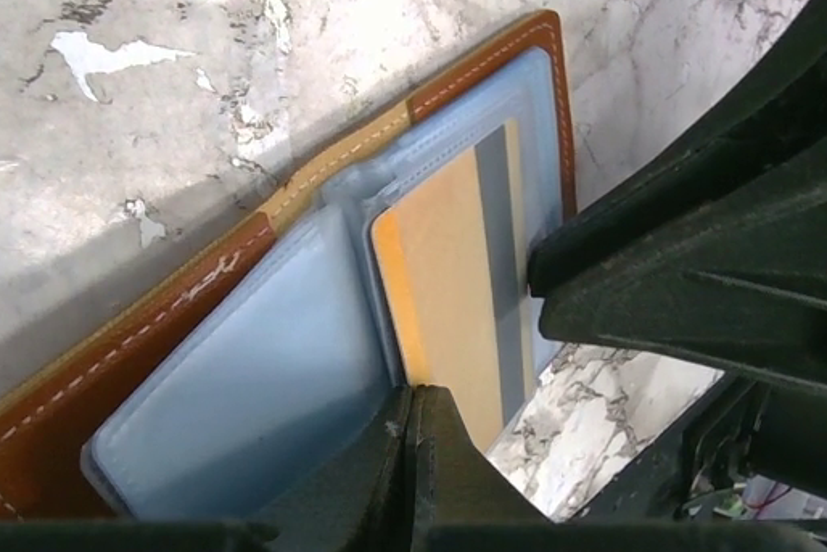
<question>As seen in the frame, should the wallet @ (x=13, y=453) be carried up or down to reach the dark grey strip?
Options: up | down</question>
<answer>up</answer>
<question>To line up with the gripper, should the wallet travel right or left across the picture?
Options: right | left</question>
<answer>right</answer>
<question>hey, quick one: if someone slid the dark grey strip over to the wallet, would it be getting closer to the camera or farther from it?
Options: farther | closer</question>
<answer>closer</answer>
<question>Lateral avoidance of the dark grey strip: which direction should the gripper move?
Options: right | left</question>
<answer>left</answer>
